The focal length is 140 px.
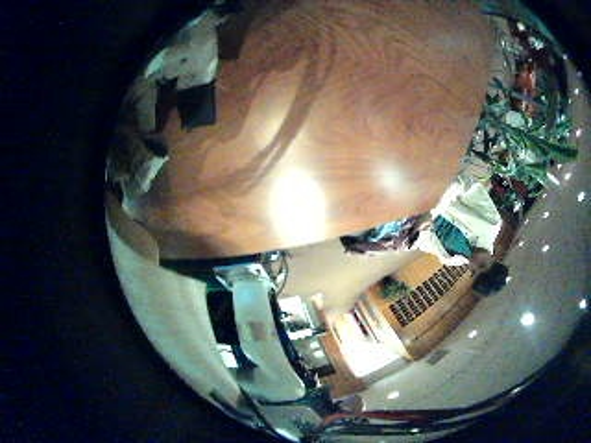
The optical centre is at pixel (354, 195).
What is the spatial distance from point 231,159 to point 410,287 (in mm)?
5159

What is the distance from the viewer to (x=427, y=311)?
328.5 cm

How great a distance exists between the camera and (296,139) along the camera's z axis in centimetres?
11.7

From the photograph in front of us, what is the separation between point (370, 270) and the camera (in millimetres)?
2896

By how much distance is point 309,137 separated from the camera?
122mm

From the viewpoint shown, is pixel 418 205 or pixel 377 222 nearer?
pixel 377 222

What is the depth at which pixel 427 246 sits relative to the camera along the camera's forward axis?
30.04 inches

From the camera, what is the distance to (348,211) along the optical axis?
0.206m

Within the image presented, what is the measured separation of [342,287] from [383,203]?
333.9 cm

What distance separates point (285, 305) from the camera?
184.0 centimetres

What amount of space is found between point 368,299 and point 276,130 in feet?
16.262

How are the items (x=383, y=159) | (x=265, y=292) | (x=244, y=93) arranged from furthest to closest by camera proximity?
(x=265, y=292)
(x=383, y=159)
(x=244, y=93)

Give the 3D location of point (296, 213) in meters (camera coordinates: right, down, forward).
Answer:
(-0.072, 0.023, 0.165)

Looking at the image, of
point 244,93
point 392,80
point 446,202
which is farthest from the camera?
point 446,202

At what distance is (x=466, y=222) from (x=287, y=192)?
30.94 inches

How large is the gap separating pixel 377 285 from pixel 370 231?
4404 millimetres

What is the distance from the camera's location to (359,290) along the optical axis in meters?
3.660

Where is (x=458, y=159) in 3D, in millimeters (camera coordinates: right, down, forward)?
(254, -86, 281)

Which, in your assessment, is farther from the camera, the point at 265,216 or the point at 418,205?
the point at 418,205

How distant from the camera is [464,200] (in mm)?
620

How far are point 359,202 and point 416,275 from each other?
5094 mm

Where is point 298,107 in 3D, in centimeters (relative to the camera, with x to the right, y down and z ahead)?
(-4.8, -7.4, 10.1)

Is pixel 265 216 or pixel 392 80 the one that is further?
pixel 265 216
